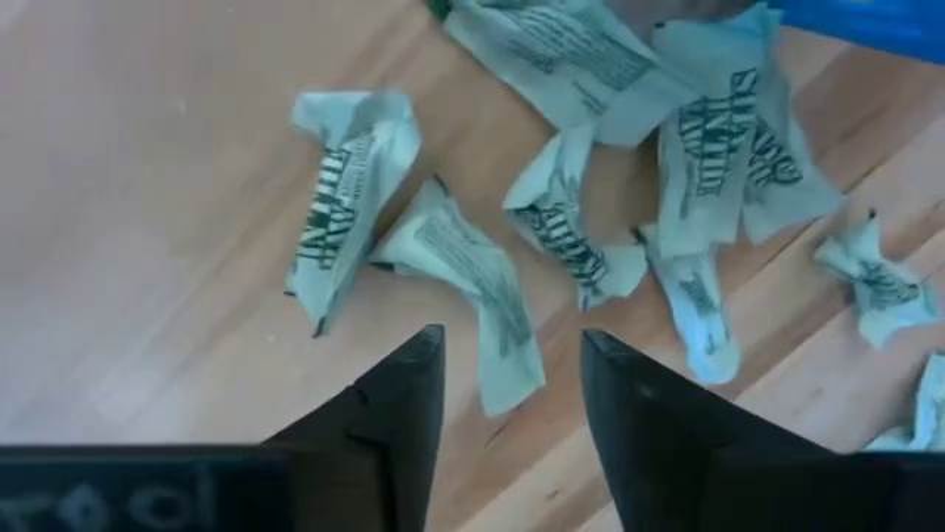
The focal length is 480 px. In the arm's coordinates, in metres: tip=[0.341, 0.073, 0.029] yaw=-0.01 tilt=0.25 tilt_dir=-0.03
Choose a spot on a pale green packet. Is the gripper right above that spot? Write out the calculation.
Pale green packet: at (362, 123)
Spot straight below the gripper: (506, 333)
Gap right in the picture ≈ -0.031 m
Gap up in the picture ≈ 0.051 m
Picture right, in the arm's axes = (cos(yaw), sin(yaw)) = (cos(-0.01), sin(-0.01)) = (1.000, -0.010)
Picture up, in the arm's axes = (-sin(yaw), cos(yaw)) = (0.010, 1.000)
Move = gap right · picture right + gap up · picture up = -0.031 · (1.000, -0.010) + 0.051 · (0.010, 1.000) = (-0.030, 0.051) m
New position = tip + move = (0.341, 0.073) + (-0.030, 0.051) = (0.311, 0.124) m
Distance to move = √((-0.030)² + 0.051²) = 0.059 m
Lined up (within 0.02 m)? 0.059 ≥ 0.02, so no
